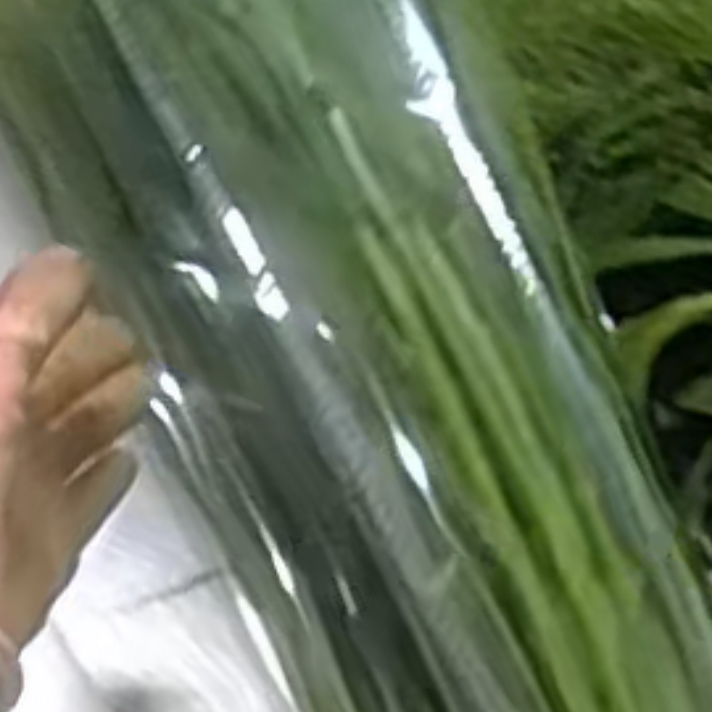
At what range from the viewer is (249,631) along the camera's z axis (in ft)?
2.331

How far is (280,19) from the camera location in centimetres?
47.3

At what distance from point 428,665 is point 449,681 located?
0.42 inches

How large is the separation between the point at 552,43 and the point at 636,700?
0.905ft

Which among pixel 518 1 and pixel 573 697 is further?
pixel 518 1

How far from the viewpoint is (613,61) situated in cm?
69.0

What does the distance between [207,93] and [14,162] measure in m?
0.341

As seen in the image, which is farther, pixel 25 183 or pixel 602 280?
pixel 25 183

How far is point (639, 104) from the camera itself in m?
0.674

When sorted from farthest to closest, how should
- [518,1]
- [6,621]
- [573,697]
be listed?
1. [518,1]
2. [573,697]
3. [6,621]

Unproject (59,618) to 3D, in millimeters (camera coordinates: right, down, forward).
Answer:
(-127, 112, 699)

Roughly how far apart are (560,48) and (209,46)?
261mm

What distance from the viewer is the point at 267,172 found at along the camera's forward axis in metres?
0.485

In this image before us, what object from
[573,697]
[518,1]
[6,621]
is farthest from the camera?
[518,1]

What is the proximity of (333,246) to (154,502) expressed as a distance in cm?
29.3

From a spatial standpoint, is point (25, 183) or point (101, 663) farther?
point (25, 183)

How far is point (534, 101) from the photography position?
2.356ft

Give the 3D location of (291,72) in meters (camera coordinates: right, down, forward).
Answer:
(-0.019, -0.082, 0.468)

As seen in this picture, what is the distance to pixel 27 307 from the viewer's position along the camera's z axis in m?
0.414

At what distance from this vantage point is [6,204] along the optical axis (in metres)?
0.806

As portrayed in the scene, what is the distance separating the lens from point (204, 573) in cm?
72.1

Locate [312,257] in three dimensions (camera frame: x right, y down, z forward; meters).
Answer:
(-0.013, -0.029, 0.477)

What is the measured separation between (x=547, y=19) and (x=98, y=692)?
35.1 cm
